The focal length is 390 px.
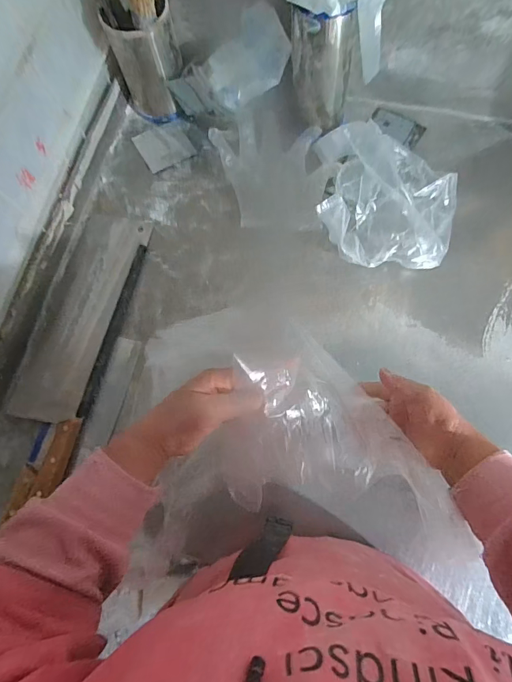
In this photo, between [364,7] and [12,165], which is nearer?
[364,7]

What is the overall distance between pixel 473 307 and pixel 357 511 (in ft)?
1.16

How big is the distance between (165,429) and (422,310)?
439 millimetres

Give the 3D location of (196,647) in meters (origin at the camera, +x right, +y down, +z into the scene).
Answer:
(-0.032, 0.163, 0.202)

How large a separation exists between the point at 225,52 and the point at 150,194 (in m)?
0.26

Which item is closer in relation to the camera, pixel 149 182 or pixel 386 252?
pixel 386 252

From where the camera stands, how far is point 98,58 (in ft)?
2.21

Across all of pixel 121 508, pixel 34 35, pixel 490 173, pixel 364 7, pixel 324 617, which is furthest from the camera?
pixel 490 173

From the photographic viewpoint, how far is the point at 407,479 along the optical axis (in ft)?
1.28

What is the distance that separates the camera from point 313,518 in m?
0.52

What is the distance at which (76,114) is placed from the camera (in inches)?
25.45

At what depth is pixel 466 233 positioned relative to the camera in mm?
630

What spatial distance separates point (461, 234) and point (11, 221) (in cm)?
67.5

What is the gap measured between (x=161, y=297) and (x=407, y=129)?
1.693ft

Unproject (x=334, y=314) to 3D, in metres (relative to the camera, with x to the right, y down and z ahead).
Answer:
(0.119, -0.039, 0.594)

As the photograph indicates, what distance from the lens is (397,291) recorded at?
60.0 cm

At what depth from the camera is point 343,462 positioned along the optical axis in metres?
0.39

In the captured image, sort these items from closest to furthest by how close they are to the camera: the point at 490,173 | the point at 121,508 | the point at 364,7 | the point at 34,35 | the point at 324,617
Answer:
the point at 324,617, the point at 121,508, the point at 364,7, the point at 34,35, the point at 490,173

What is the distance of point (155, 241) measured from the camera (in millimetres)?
660

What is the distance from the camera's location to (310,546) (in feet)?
1.28

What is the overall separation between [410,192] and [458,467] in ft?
1.39

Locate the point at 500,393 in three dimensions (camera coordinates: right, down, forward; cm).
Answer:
(35.0, 7.5, 54.7)

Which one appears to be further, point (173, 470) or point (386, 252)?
point (386, 252)
